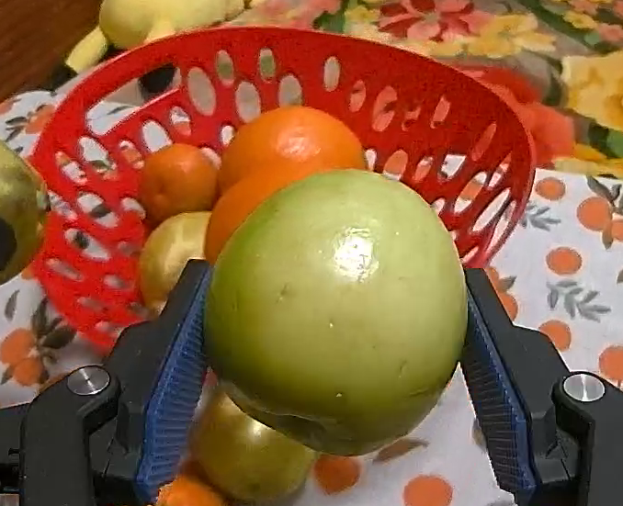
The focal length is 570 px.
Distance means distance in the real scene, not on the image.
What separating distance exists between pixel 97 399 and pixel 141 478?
15 mm

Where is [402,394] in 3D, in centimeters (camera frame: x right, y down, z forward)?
(1.5, 2.4, 9.2)

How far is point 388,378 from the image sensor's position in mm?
90

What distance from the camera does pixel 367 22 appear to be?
1092 millimetres

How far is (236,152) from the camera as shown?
0.941 ft

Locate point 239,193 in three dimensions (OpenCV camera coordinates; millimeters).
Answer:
(-29, -24, 226)

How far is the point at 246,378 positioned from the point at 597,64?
1.01 metres

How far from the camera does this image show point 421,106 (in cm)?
31.2

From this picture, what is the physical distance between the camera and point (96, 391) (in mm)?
81

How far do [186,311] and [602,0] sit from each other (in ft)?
4.13

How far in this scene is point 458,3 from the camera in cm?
109.3

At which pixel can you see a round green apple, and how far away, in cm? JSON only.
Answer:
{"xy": [336, 314], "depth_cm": 8.9}

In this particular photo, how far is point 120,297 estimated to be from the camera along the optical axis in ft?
0.87

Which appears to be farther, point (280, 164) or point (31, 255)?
point (280, 164)

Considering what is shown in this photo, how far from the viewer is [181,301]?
0.10m

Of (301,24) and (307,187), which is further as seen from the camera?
(301,24)

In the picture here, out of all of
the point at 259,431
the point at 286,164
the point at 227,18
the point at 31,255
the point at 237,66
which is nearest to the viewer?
the point at 31,255

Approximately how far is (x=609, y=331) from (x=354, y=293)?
0.23 meters
